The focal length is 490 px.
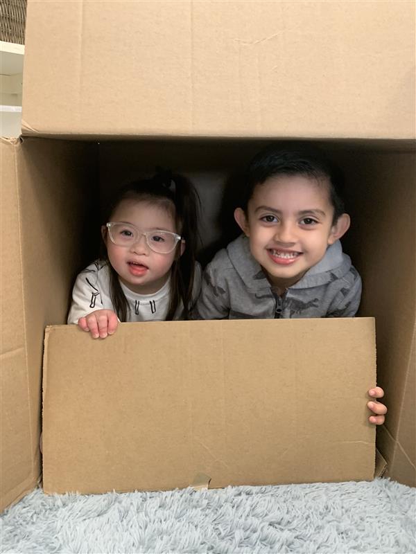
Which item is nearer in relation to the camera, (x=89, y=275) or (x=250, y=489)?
(x=250, y=489)

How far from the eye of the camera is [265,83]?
564mm

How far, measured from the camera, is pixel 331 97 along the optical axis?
569mm

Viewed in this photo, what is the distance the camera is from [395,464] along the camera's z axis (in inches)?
27.1

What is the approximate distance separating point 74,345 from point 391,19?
559 mm

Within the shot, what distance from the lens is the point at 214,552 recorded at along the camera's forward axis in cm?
54

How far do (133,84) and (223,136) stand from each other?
0.38 feet

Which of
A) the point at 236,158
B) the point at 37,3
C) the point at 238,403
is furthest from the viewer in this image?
the point at 236,158

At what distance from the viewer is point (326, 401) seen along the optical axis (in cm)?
66

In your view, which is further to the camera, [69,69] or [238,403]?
[238,403]

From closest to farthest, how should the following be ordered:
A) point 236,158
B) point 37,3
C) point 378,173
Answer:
1. point 37,3
2. point 378,173
3. point 236,158

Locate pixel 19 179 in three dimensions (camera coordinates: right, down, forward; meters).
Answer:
(-0.22, -0.12, 0.58)

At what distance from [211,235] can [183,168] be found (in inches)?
6.4

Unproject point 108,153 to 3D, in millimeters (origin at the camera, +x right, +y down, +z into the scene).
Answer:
(-222, -276, 1088)

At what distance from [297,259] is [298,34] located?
34 cm

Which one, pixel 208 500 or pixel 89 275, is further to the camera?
pixel 89 275

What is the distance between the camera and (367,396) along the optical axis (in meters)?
0.67

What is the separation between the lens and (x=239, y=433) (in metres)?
0.65

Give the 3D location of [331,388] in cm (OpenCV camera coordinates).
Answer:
(17, 15, 66)

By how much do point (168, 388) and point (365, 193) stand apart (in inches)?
20.4

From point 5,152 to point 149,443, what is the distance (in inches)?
15.7

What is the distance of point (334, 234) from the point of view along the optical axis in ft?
2.76

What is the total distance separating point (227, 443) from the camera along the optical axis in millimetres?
646
